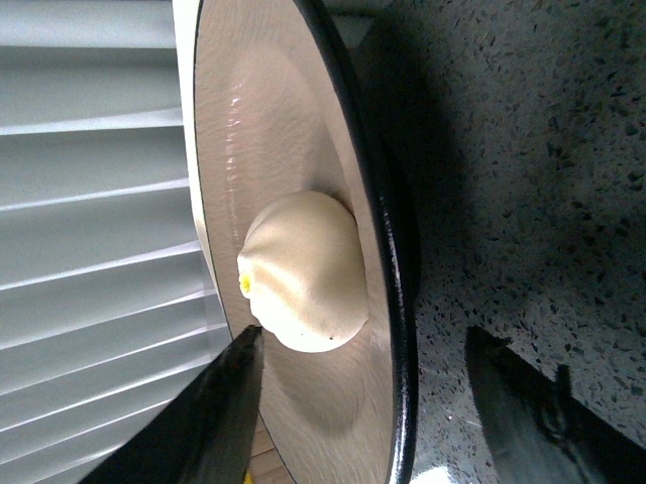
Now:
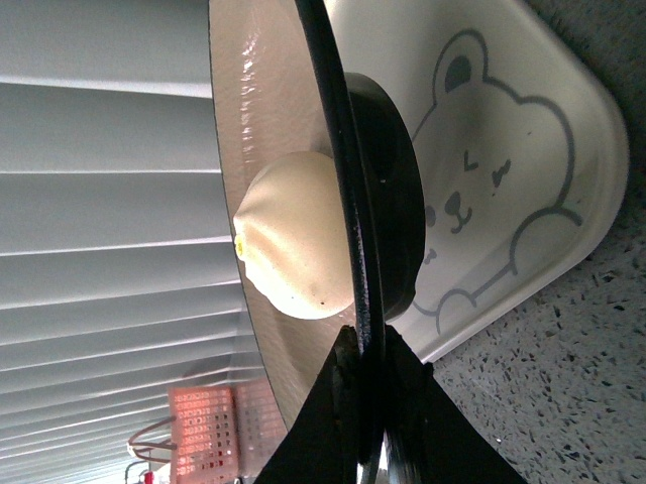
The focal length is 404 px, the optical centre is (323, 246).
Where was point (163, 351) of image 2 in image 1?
[144, 390]
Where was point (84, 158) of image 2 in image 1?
[44, 191]
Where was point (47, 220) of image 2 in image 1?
[21, 256]
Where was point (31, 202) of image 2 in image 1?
[6, 243]
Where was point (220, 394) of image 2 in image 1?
hidden
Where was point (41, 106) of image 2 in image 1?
[7, 156]
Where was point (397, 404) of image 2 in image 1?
on the gripper
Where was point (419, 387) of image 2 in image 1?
on the gripper
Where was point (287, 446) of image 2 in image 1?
on the gripper
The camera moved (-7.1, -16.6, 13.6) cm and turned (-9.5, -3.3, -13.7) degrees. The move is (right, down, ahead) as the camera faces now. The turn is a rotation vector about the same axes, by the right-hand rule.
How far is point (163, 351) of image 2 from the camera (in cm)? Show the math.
Same point in image 1: (144, 390)
Lens distortion: small
Corrected for the turn = (144, 390) rotated by (9.5, 3.3, 13.7) degrees = (157, 276)
Shift in y = 276 - 351 = -75 px
Pixels from centre = 276 - 246 = 30 px
Depth = (focal length * move down - pixels from centre * move ahead) / shift = (404 * (-16.6) - 30 * 13.6) / (-75) = (-6706.4 - 408) / (-75) = -7114.4 / (-75) = 94.9 cm
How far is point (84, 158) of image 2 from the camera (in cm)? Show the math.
Same point in image 1: (44, 191)
Lens distortion: small
Corrected for the turn = (44, 191) rotated by (9.5, 3.3, 13.7) degrees = (93, 61)
Shift in y = 61 - 158 = -97 px
Pixels from centre = 61 - 246 = -185 px
Depth = (focal length * move down - pixels from centre * move ahead) / shift = (404 * (-16.6) - (-185) * 13.6) / (-97) = (-6706.4 - (-2516)) / (-97) = -4190.4 / (-97) = 43.2 cm
